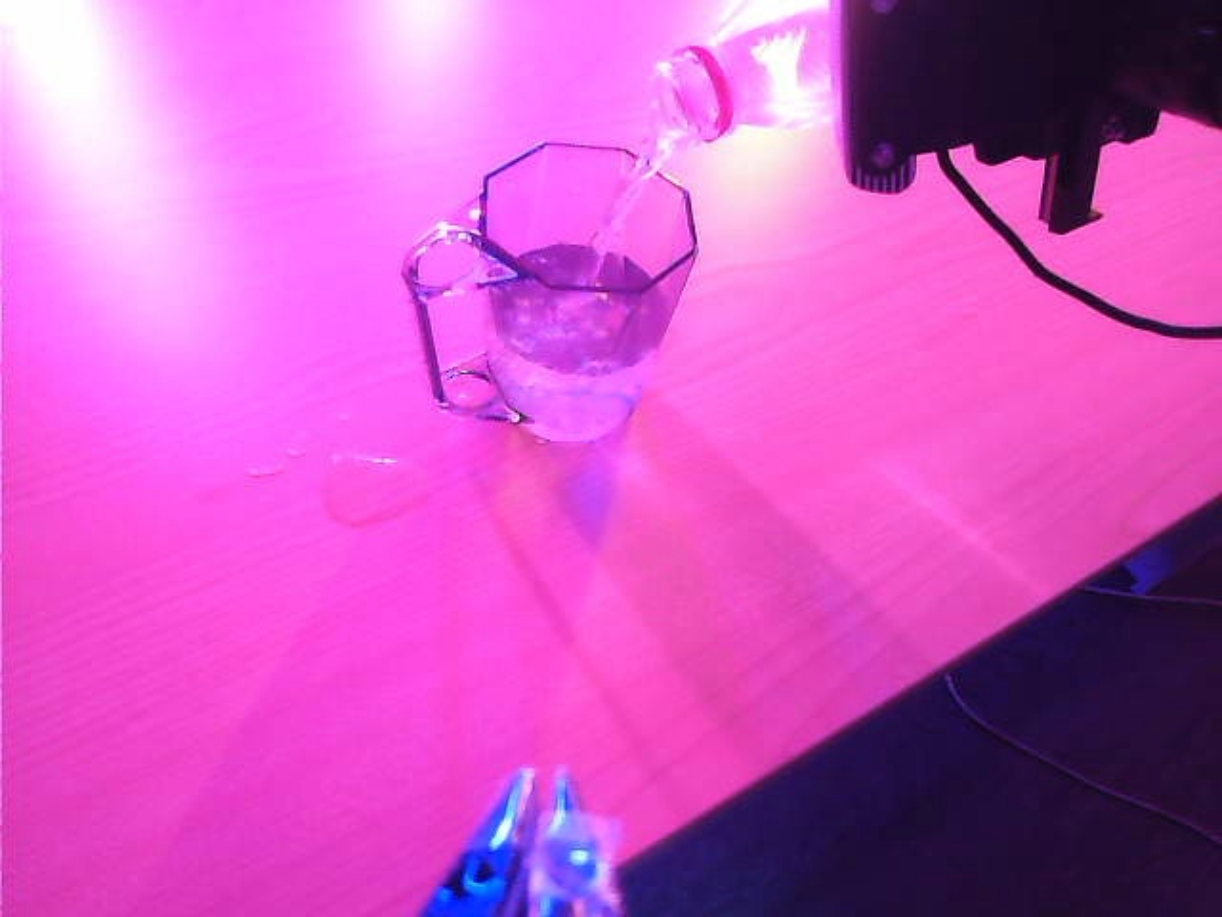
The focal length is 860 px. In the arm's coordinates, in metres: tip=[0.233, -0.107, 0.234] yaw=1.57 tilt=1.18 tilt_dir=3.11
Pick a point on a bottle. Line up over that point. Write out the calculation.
Bottle: pixel (760, 75)
Spot straight below the gripper: below the image
Gap right in the image ~ 0.055 m
Gap up in the image ~ 0.258 m
Image right, in the arm's axes = (cos(yaw), sin(yaw)) = (cos(1.57), sin(1.57)) = (0.001, 1.000)
Image up, in the arm's axes = (-sin(yaw), cos(yaw)) = (-1.000, 0.001)
Move = gap right * image right + gap up * image up = 0.055 * (0.001, 1.000) + 0.258 * (-1.000, 0.001) = (-0.258, 0.055) m
New position = tip + move = (0.233, -0.107) + (-0.258, 0.055) = (-0.025, -0.052) m
Distance to move = sqrt((-0.258)**2 + 0.055**2) = 0.264 m
Lined up before the move (within 0.02 m)? 0.264 >= 0.02, so no
